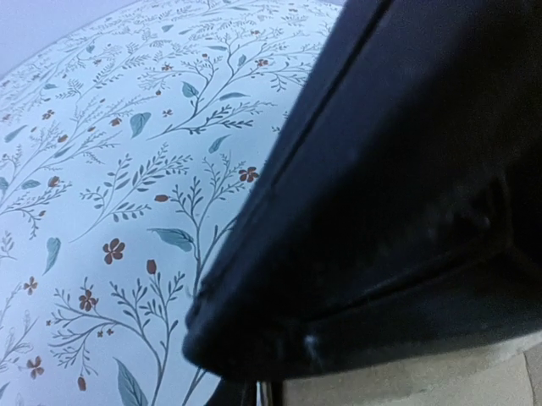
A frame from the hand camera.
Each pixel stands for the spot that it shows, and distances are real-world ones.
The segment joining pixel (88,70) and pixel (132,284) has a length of two hundred ninety millimetres.
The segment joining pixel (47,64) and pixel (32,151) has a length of two hundred ten millimetres.
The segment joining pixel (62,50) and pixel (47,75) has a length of eighty-three millimetres.
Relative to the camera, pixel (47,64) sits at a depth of three hundred eight millimetres.
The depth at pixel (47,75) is two hundred eighty-nine millimetres.
